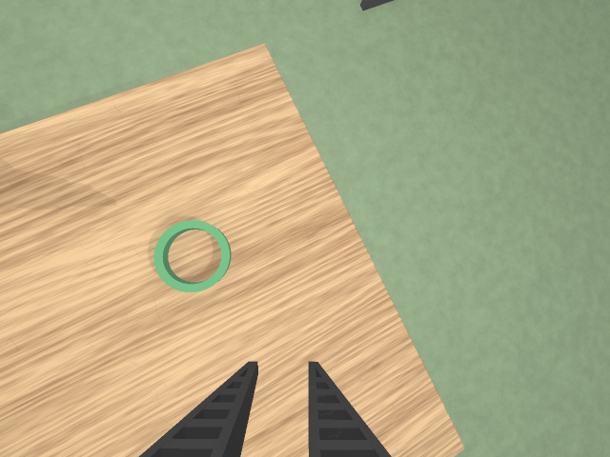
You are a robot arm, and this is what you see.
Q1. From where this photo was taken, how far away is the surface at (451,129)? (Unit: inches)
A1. The depth is 62.6 inches.

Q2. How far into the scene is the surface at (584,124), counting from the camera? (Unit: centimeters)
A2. Around 175.7 centimeters.

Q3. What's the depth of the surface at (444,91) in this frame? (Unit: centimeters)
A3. About 160.3 centimeters from the camera.

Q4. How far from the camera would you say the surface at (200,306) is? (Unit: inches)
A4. 15.9 inches from the camera.

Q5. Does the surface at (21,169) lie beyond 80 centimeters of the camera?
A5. no

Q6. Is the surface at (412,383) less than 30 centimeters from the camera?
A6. no

